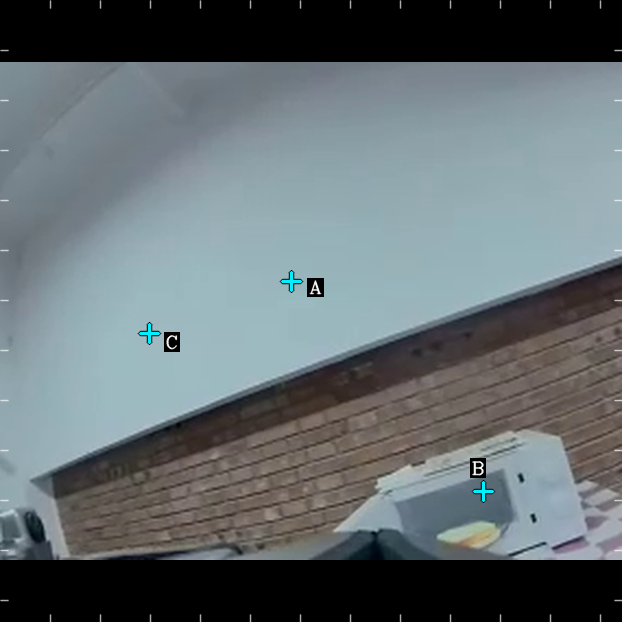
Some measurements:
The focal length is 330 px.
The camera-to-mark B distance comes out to 79.6 centimeters.
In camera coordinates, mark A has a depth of 123.2 centimeters.
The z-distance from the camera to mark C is 143.5 centimeters.
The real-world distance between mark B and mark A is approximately 96.5 centimeters.
